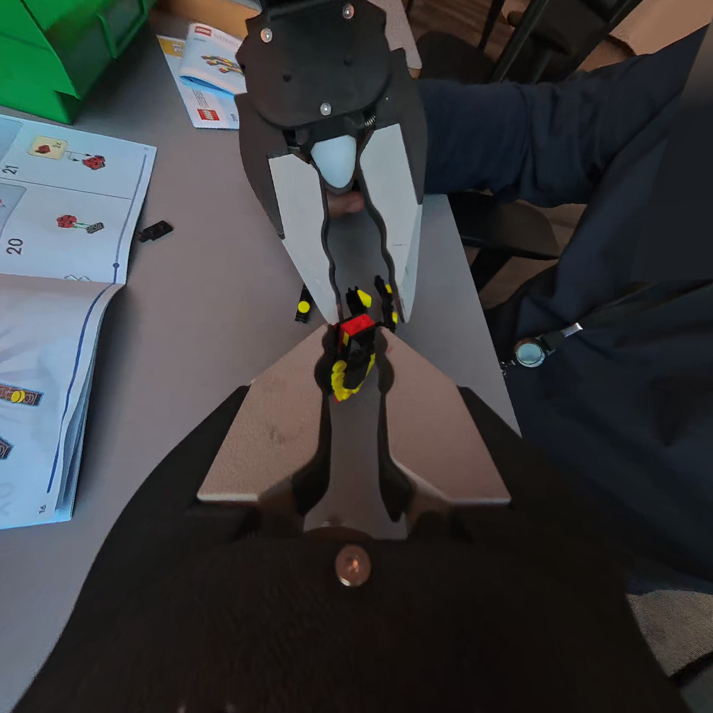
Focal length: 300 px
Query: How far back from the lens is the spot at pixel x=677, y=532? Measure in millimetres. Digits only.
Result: 216
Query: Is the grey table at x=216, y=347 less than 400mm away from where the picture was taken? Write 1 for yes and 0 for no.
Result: 1
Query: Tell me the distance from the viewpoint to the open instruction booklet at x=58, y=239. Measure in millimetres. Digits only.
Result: 181
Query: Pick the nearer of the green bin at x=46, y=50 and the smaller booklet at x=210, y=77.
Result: green bin
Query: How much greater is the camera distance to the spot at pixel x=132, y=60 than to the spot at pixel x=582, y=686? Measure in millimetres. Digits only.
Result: 231
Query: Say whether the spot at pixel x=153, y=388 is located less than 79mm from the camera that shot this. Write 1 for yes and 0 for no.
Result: 0
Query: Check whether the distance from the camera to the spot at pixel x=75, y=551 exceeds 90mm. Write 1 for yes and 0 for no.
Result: 1
